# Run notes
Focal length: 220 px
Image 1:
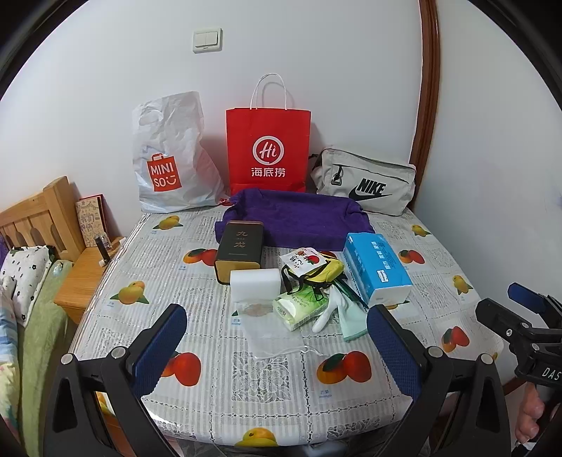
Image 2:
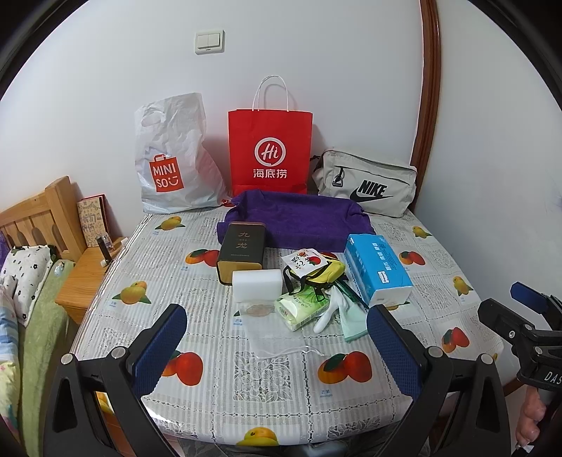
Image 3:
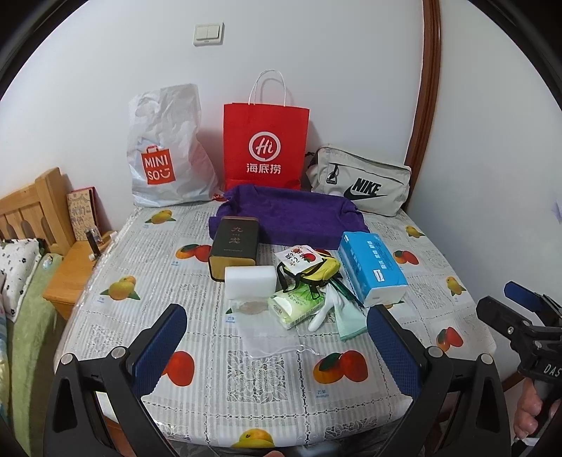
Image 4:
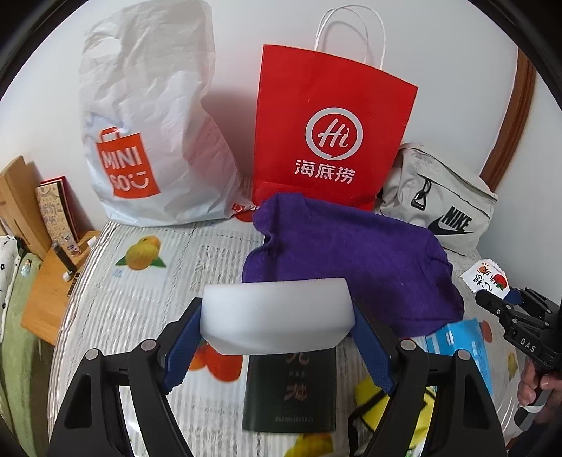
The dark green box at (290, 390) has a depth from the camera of 0.148m.
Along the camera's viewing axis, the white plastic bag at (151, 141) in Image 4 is 0.185m out.
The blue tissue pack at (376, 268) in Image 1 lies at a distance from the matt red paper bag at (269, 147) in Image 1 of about 0.412m.
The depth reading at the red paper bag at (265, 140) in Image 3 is 0.531m.
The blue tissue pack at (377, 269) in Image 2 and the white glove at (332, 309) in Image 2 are 0.118m apart.
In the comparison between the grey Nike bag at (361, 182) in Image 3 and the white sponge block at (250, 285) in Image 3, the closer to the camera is the white sponge block.
